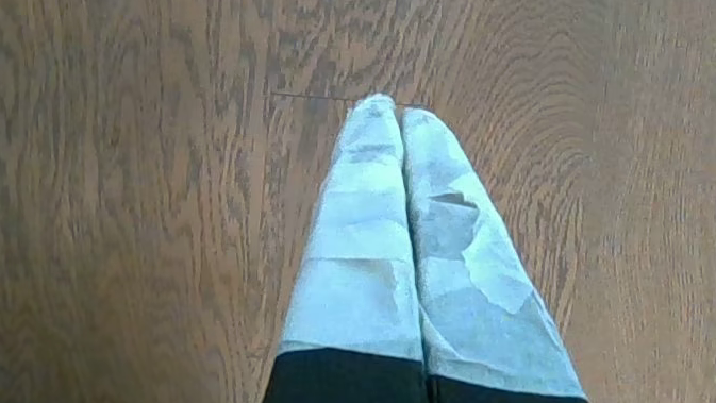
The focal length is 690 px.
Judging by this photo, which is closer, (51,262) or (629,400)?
(51,262)

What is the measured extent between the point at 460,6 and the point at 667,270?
0.274 meters

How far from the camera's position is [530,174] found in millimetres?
552

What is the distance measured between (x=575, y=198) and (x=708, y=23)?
17.3 cm

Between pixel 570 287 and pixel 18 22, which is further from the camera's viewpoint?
pixel 570 287

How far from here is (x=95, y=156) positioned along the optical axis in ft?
1.746

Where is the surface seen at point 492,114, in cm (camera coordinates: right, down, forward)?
(10.5, -6.9, 54.3)

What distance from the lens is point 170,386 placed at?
0.562m

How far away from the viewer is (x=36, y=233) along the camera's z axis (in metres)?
0.538

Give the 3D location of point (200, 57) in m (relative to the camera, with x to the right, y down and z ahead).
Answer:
(-0.124, -0.112, 0.526)

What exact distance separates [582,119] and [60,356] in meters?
0.462

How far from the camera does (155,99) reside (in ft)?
1.734

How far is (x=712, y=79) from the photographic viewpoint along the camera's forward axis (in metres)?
0.551

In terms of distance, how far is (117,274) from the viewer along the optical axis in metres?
0.546

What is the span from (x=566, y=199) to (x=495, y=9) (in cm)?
16.2

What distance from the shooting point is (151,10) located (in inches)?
20.44

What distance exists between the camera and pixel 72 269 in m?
0.543

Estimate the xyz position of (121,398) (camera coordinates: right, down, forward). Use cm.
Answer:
(-19.4, 16.1, 56.1)

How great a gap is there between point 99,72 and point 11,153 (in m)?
0.096

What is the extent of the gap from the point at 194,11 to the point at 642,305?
17.06 inches
